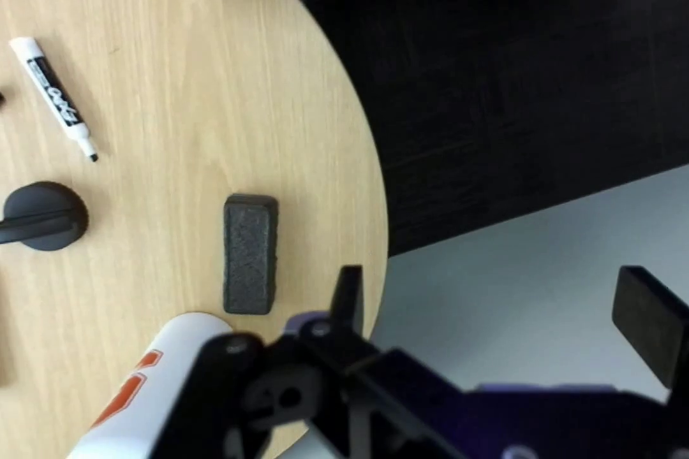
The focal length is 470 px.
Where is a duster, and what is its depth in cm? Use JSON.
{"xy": [249, 254], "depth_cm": 48.0}
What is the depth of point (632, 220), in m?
1.103
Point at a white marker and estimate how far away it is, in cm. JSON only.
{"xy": [55, 99], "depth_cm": 42.9}
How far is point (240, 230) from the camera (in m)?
0.471
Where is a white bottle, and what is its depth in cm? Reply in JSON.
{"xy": [148, 394], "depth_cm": 39.1}
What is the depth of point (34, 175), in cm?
46.3
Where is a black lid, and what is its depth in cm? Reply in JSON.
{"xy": [46, 215], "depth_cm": 43.4}
